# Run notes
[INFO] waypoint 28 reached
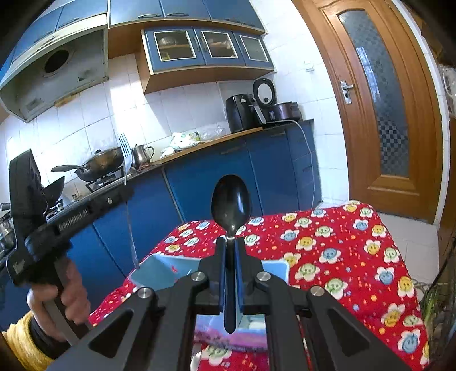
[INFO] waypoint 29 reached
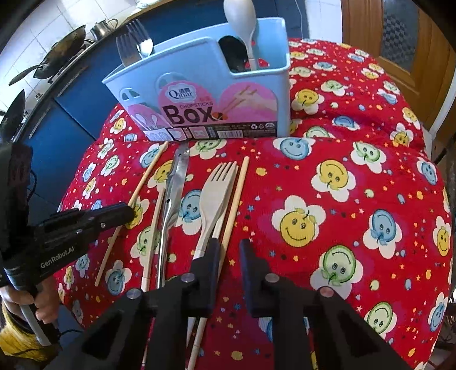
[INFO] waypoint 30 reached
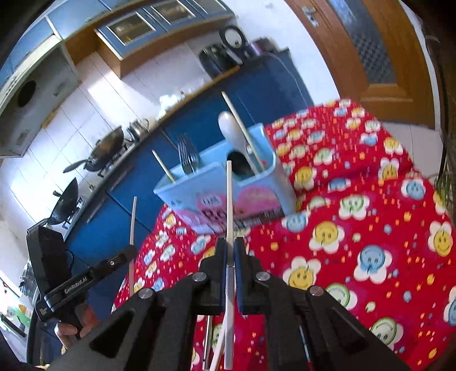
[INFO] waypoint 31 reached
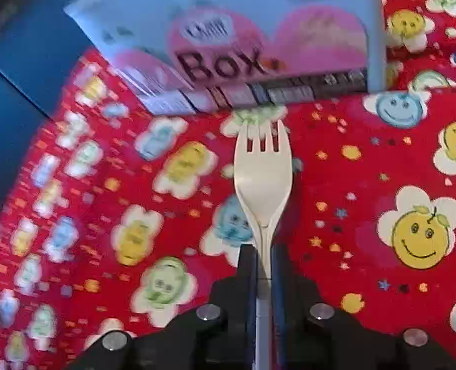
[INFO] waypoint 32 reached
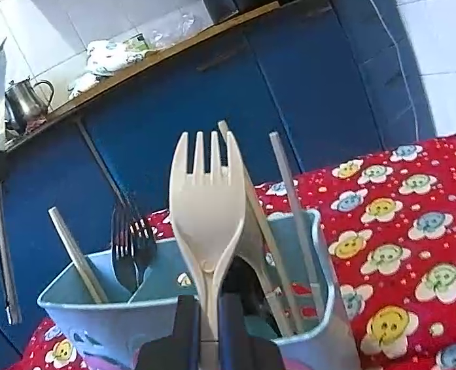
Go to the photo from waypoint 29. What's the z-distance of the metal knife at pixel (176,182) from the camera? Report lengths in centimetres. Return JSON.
{"result_cm": 16.9}
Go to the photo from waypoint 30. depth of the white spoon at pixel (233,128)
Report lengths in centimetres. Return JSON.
{"result_cm": 21.5}
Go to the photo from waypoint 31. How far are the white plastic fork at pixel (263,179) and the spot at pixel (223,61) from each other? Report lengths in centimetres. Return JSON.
{"result_cm": 7.9}
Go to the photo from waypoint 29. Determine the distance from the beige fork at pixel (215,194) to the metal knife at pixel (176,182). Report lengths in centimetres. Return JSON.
{"result_cm": 4.8}
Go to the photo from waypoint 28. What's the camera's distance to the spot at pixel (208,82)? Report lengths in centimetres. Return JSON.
{"result_cm": 123.9}
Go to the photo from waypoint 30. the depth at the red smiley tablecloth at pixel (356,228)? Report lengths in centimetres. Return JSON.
{"result_cm": 14.5}
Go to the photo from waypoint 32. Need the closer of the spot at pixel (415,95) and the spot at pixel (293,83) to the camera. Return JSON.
{"result": "spot at pixel (293,83)"}
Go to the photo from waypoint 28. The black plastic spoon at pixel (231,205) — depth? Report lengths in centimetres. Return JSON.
{"result_cm": 12.4}
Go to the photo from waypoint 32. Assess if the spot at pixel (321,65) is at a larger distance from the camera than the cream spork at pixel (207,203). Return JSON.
{"result": true}
